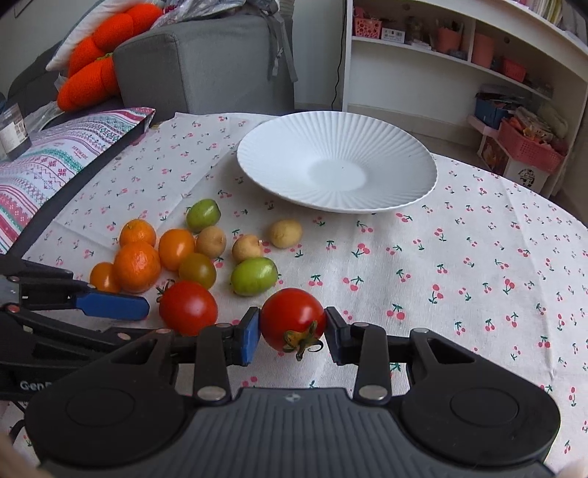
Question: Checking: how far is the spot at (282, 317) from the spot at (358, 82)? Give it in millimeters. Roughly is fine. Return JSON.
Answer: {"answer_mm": 1290}

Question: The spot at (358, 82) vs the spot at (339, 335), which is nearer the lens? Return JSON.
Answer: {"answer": "spot at (339, 335)"}

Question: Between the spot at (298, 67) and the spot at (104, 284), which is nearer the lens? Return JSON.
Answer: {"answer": "spot at (104, 284)"}

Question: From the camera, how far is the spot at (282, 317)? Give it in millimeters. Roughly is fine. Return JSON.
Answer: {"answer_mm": 131}

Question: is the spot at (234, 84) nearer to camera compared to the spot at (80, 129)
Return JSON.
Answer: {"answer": false}

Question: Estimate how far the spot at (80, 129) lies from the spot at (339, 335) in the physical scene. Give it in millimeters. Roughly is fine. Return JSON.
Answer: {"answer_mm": 529}

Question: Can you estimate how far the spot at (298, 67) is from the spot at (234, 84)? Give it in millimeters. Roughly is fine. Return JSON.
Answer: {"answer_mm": 659}

